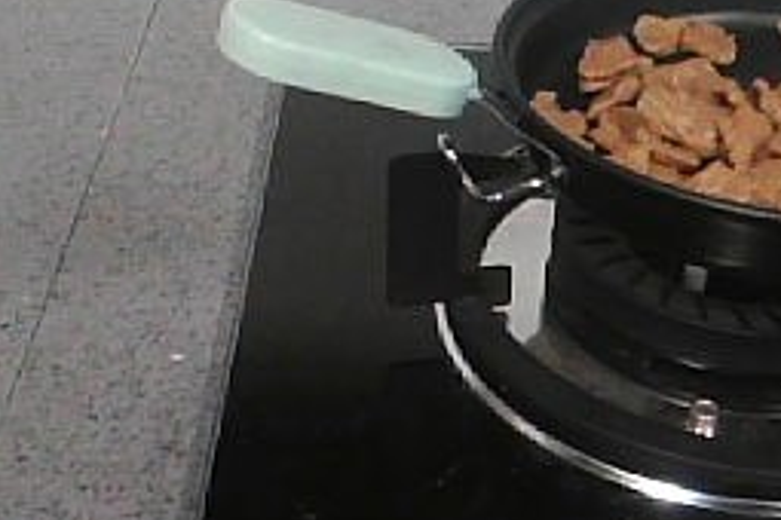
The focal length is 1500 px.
The range from the camera to the pale-green handle near (295, 44) is 345 mm.
The length of the pale-green handle near (295, 44) is about 64 mm.
